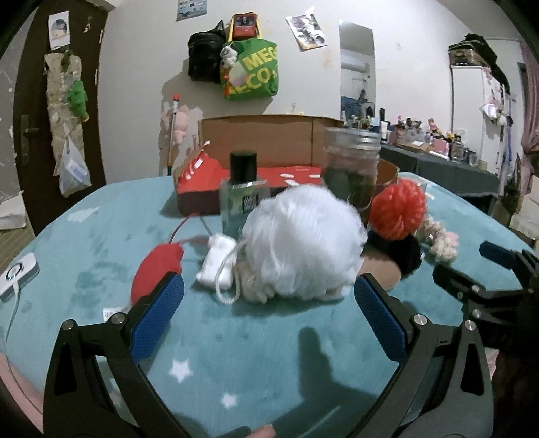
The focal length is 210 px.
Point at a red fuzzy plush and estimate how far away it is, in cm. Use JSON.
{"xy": [399, 207], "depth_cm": 16.5}
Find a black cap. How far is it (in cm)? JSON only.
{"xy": [242, 160], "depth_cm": 17.6}
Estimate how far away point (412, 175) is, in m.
0.543
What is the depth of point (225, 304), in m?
0.153
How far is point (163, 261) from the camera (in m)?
0.153
